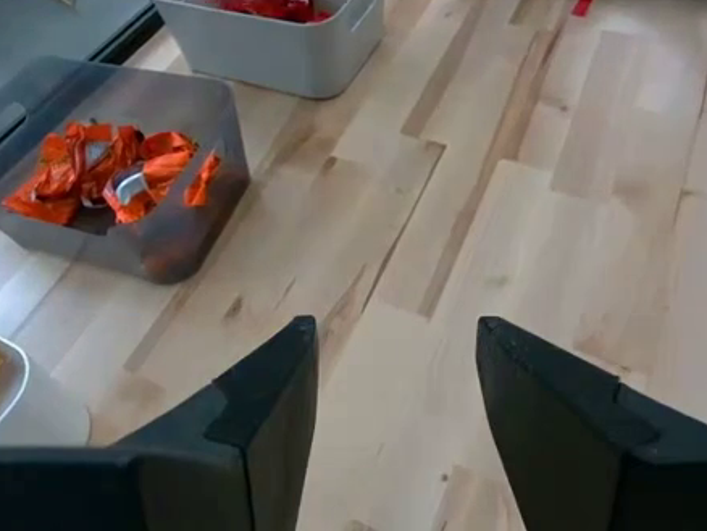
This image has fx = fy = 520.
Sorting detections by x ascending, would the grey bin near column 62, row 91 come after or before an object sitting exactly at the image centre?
before
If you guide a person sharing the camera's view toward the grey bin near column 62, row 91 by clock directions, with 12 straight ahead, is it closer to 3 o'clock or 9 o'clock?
9 o'clock
